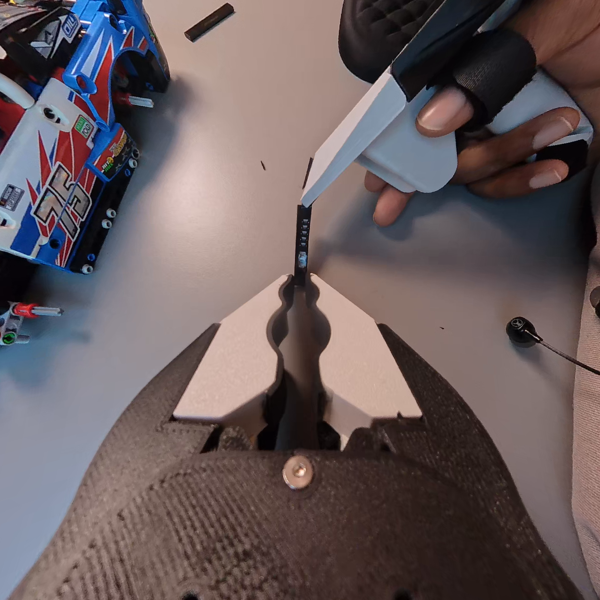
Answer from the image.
How far off is point (407,271) from whoever took this picture?
15.9 centimetres
Estimate the distance that separates point (212,311) and point (243,27).
24.3 centimetres
From this vantage point, how far off is point (212,311)?
15.5 centimetres
Can you tell how far point (243,27) is from the camera?
21.1 centimetres
Quick sanity check: point (419,129) more than 20 centimetres out from the camera? Answer yes or no.
no
